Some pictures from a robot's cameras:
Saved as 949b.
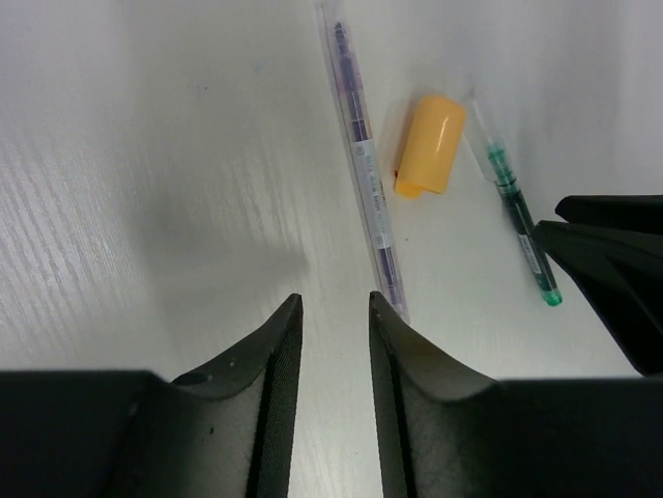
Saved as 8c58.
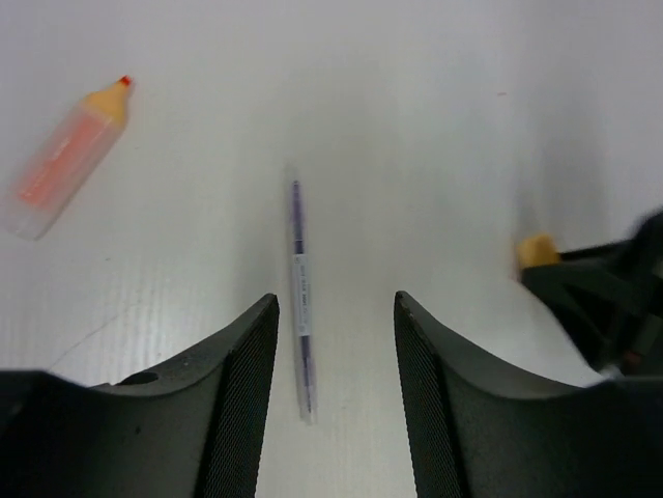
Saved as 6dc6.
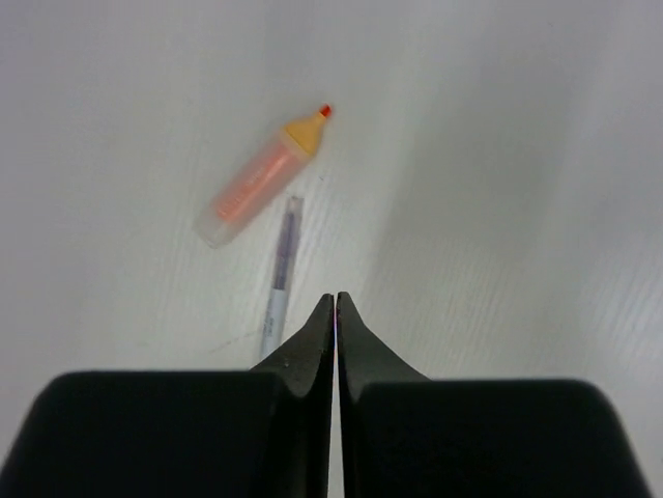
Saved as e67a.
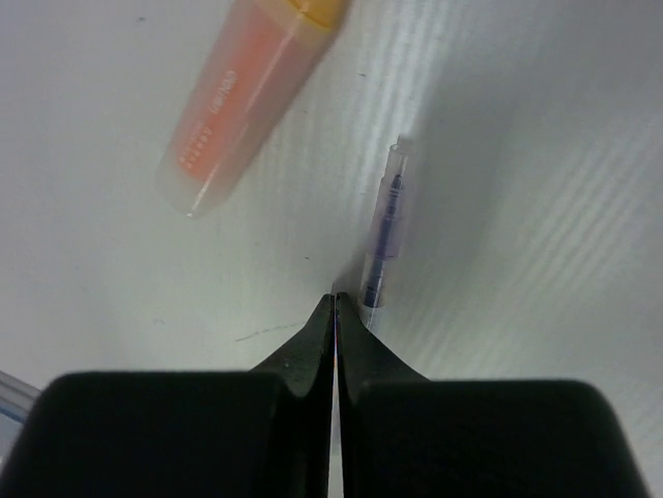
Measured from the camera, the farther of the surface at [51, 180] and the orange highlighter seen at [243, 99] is the surface at [51, 180].
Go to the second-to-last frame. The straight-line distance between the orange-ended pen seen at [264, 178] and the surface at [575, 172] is 17 centimeters.
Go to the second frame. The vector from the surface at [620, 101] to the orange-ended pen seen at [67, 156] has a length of 41 centimeters.
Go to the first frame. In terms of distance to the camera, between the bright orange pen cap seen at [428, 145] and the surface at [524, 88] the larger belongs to the surface at [524, 88].
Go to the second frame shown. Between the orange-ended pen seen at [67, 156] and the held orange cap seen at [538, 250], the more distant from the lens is the held orange cap.
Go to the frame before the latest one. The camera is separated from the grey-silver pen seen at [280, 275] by 24 centimeters.
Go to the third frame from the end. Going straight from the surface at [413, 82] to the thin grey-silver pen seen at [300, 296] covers 17 centimeters.
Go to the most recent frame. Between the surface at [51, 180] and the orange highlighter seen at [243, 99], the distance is 12 centimeters.
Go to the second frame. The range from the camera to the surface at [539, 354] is 29 centimeters.
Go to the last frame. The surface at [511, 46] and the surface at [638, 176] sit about 4 centimeters from each other.
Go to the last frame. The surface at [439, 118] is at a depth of 11 centimeters.
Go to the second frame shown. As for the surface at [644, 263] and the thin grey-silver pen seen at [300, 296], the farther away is the thin grey-silver pen seen at [300, 296].
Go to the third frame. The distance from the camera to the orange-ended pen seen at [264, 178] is 22 centimeters.
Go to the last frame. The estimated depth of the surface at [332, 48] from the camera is 11 centimeters.
